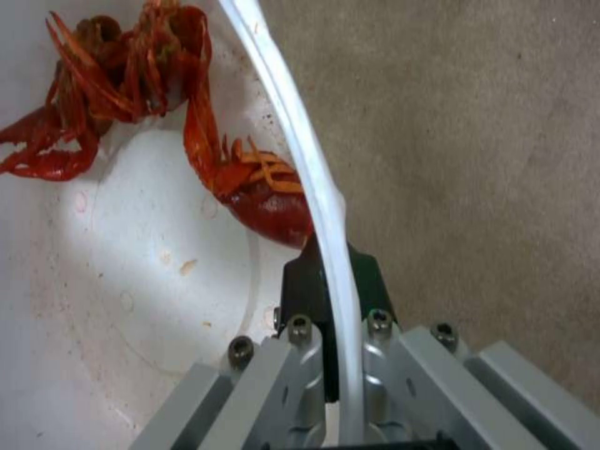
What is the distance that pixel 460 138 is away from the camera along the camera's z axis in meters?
0.641

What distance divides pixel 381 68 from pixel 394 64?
26 millimetres

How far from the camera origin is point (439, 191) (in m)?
0.674

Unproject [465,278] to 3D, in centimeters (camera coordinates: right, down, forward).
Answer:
(37.8, 9.2, 69.7)

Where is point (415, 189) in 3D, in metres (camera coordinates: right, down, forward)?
(0.260, -0.059, 0.688)

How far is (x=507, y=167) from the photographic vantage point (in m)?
0.627

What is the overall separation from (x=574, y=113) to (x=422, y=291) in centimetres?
39.1

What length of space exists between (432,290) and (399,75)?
14.85 inches

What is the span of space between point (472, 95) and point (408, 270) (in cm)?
31.5

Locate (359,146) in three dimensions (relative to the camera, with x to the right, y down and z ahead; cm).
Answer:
(13.7, -13.4, 70.0)

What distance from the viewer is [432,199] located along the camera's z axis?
2.238ft

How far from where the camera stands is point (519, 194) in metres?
0.631

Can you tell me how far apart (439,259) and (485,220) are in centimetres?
11.4

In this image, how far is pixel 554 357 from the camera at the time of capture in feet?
2.193

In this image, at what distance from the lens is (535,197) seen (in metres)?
0.624

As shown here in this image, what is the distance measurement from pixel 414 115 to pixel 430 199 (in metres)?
0.145

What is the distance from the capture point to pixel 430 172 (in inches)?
26.42

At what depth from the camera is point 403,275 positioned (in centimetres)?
74.1
